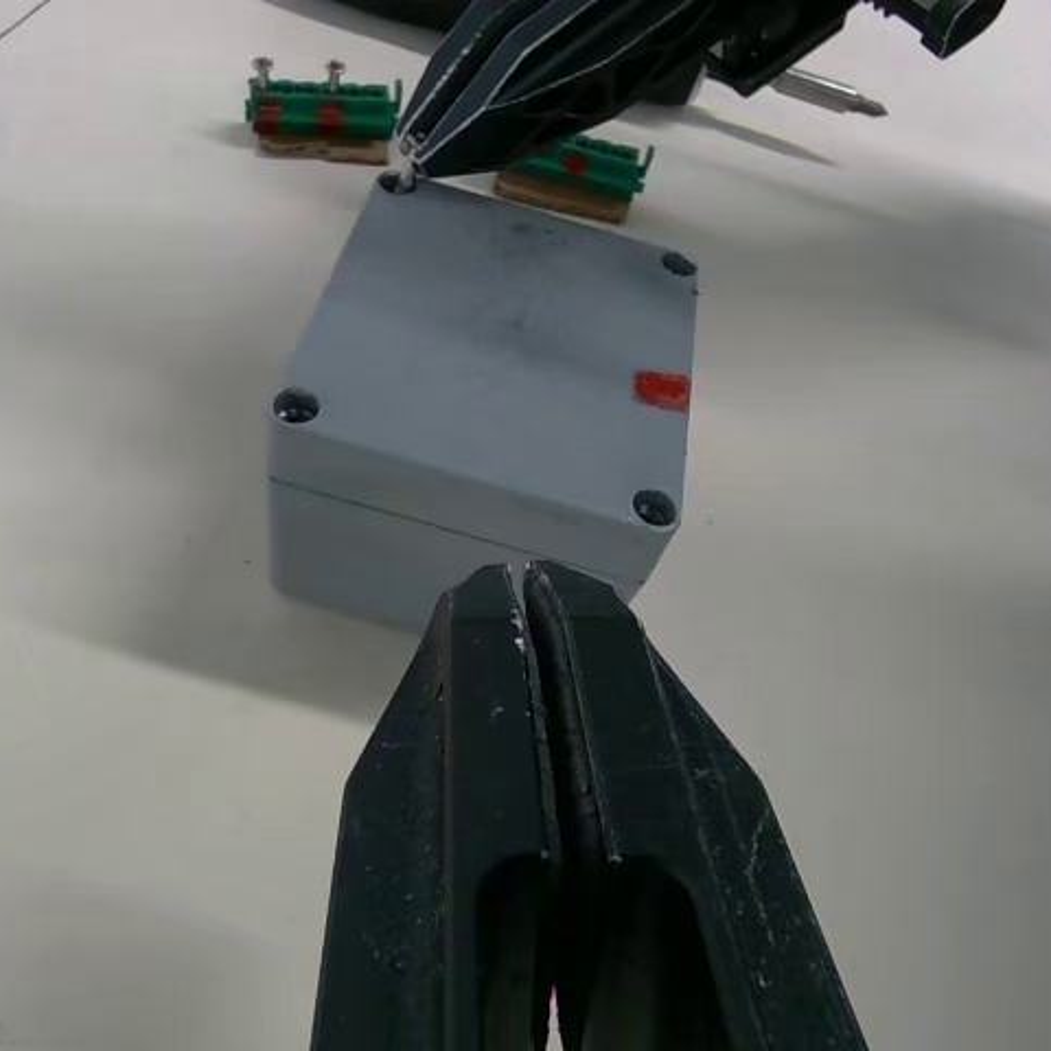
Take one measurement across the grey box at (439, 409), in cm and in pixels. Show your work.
Actual size ~ 6.7 cm
Edges: (289, 372), (685, 471)
Apparent size = sqrt((685 - 289)**2 + (471 - 372)**2) = 408 px
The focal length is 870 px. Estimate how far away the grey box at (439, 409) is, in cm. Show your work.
Depth = focal length * actual size / apparent size = 870 * 6.7 / 408 = 14.3 cm
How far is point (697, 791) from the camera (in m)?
0.063
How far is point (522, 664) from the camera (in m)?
0.073
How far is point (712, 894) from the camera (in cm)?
5.7
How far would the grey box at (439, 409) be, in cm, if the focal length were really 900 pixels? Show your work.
Depth = focal length * actual size / apparent size = 900 * 6.7 / 408 = 14.8 cm
